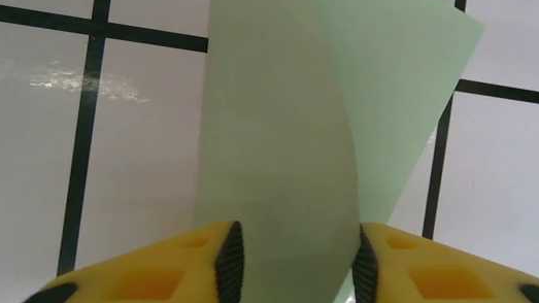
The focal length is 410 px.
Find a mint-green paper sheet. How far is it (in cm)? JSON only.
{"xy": [312, 20], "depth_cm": 11.3}
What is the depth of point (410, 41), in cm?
12.0
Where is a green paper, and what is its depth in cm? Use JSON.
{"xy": [276, 143], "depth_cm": 11.2}
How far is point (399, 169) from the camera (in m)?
0.121
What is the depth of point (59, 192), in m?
0.102
